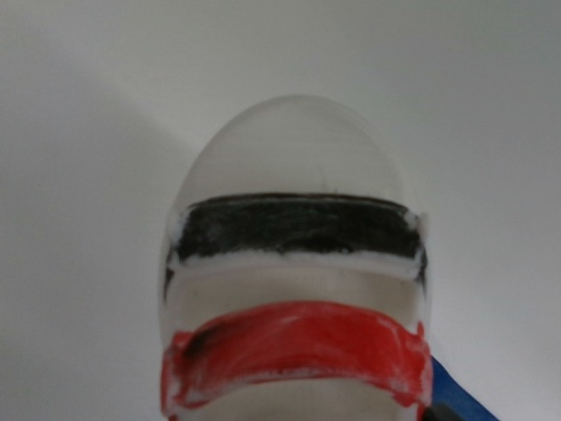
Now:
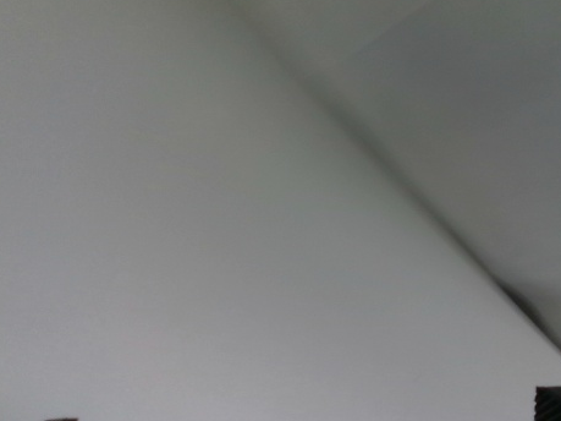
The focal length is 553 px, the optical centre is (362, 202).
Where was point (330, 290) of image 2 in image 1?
out of view
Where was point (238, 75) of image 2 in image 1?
out of view
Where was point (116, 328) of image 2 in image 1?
[537, 283]
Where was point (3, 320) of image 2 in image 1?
[459, 268]
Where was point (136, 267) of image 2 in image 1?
[558, 227]
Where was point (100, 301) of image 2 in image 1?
[528, 257]
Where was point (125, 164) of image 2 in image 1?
out of view
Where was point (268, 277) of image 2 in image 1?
out of view
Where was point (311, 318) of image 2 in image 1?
out of view
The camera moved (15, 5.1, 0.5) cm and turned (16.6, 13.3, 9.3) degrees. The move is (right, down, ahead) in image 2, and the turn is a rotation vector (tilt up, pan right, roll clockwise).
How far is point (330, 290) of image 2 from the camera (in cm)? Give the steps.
In image 1: out of view, so can't triangulate
Depth by eye ≈ 32.5 cm
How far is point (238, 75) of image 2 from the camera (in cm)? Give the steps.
In image 1: out of view, so can't triangulate
Depth by eye ≈ 32.2 cm
